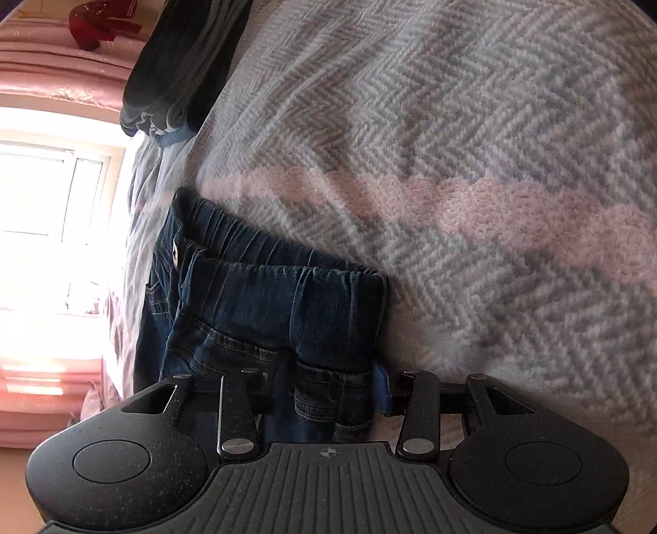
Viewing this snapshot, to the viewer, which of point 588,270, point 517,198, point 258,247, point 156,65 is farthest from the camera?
point 156,65

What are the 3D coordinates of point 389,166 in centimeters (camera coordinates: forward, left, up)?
(14.8, -3.2, 6.1)

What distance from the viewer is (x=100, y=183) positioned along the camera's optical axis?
1.844 metres

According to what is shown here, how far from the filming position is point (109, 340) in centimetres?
90.1

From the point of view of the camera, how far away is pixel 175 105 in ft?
1.139

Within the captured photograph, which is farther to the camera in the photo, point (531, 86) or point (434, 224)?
point (434, 224)

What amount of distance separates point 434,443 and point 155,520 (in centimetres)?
5.8

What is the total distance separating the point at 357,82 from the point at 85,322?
1853 mm

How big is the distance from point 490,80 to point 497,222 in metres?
0.064

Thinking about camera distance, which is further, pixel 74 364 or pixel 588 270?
pixel 74 364

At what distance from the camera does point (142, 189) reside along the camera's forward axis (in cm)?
62.1

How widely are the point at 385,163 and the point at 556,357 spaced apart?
12.2 cm

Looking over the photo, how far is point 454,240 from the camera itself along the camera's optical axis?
4.81 inches

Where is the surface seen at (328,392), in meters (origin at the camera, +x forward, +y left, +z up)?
(0.129, 0.000, -0.047)

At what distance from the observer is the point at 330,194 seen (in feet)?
0.590

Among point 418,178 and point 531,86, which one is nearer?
point 531,86

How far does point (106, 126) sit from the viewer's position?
131.3 cm

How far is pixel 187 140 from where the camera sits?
0.406m

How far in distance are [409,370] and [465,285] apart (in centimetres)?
4.5

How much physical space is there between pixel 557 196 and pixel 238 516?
0.426 feet

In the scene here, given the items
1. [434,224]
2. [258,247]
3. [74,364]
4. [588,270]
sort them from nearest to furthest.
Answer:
[588,270] < [434,224] < [258,247] < [74,364]

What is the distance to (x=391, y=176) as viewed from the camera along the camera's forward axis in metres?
0.148

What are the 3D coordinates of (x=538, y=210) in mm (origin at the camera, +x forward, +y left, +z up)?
(92, -78, 28)
